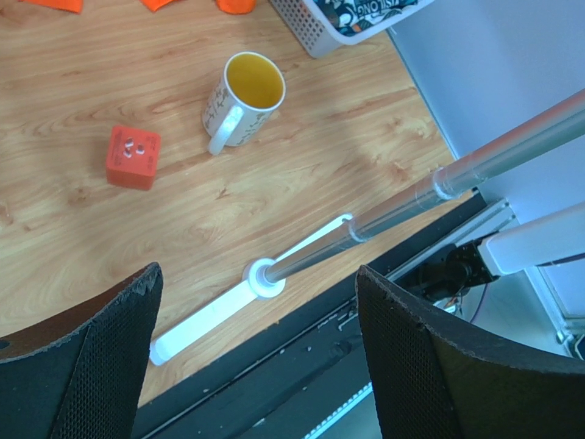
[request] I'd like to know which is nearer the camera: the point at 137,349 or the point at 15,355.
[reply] point at 15,355
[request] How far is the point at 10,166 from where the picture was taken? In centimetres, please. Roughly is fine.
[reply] 47
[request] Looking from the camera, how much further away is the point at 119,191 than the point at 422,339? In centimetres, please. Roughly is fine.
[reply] 43
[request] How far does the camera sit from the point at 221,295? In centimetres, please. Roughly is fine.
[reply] 54
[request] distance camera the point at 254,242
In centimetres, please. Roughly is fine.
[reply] 59
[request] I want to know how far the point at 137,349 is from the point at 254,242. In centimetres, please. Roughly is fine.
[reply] 48
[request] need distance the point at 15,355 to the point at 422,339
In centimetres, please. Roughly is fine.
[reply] 8
